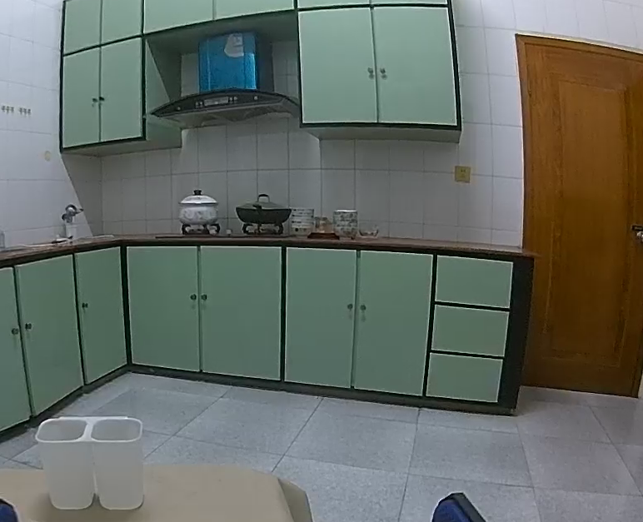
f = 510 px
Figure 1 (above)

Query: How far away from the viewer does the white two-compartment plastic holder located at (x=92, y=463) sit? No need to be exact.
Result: approximately 0.6 metres
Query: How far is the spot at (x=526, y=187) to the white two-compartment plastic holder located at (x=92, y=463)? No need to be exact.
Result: approximately 2.7 metres
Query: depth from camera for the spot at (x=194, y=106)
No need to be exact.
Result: approximately 2.6 metres
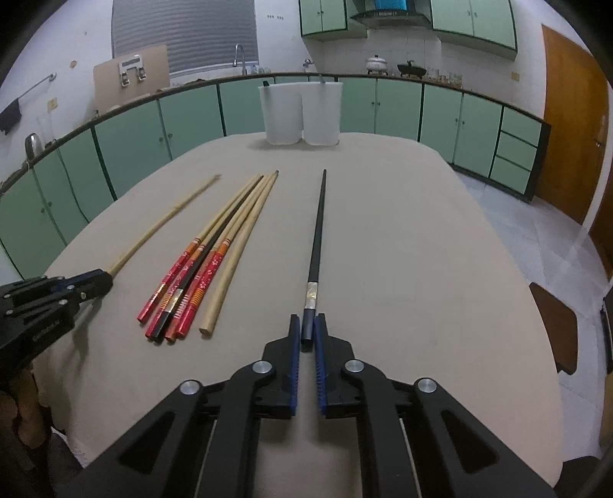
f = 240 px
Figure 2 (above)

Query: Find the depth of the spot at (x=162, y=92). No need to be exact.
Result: approximately 0.9 metres
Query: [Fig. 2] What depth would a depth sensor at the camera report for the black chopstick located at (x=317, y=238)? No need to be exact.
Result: approximately 0.2 metres
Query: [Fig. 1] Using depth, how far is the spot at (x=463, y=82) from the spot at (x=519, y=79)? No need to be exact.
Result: approximately 0.3 metres
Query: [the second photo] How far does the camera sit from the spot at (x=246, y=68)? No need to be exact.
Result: approximately 1.7 metres
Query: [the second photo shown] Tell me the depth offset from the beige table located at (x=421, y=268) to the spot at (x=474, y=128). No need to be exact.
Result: approximately 1.2 metres
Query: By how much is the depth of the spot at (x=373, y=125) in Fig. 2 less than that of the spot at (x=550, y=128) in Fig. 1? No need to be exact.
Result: 0.7 metres
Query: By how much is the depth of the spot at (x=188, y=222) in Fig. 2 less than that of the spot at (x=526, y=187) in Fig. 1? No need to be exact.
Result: 2.5 metres
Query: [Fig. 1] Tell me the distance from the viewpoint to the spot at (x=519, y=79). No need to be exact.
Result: approximately 2.7 metres
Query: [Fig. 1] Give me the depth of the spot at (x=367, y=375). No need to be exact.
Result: approximately 2.5 metres
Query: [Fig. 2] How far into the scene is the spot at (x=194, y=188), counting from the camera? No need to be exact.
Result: approximately 0.3 metres
